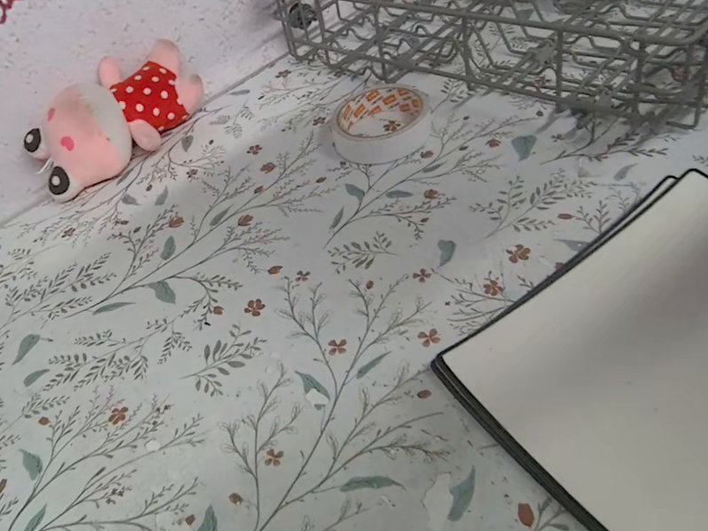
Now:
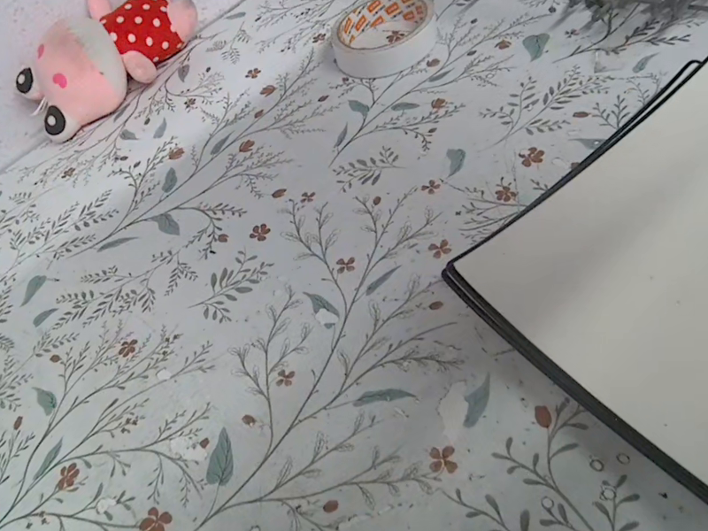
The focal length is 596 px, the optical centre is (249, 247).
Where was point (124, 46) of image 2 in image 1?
[131, 114]
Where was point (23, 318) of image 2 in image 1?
[14, 376]
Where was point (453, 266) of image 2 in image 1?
[442, 358]
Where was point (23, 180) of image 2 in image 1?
[23, 236]
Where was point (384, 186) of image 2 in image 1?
[377, 271]
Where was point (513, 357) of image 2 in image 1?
[498, 453]
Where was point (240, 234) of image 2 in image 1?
[235, 308]
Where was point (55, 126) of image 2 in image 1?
[58, 185]
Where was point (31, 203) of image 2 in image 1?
[29, 260]
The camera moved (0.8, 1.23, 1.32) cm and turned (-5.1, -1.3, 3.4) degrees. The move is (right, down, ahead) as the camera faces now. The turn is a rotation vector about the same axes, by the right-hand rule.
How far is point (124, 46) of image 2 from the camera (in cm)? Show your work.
Match in image 1: (131, 114)
Lens distortion: small, but non-square pixels can throw off triangulation
Depth by eye ≈ 64.7 cm
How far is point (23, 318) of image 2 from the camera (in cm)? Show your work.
Match in image 1: (14, 376)
Lens distortion: small, but non-square pixels can throw off triangulation
Depth by eye ≈ 50.1 cm
